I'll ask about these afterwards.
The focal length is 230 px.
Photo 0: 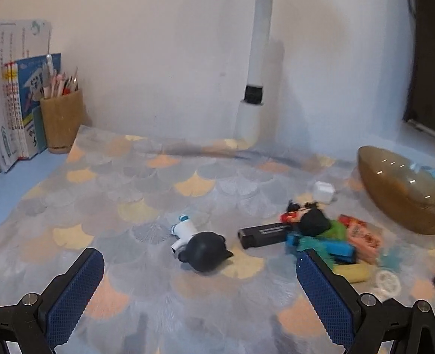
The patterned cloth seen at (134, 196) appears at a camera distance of 30.0 cm.
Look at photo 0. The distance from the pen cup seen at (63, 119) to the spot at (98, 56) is 15.7 cm.
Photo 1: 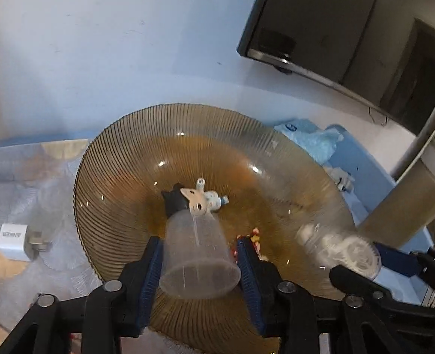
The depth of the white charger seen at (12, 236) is 12.7 cm.
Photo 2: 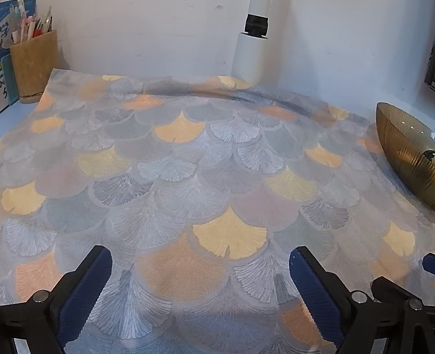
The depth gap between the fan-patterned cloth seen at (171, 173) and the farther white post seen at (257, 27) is 5.9 cm.
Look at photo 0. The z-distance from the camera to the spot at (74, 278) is 7.0 cm.
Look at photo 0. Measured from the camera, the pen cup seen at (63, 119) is 36.2 cm away.
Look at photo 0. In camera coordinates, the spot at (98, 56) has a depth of 39.4 cm.
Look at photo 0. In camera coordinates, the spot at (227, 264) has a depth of 22.2 cm.
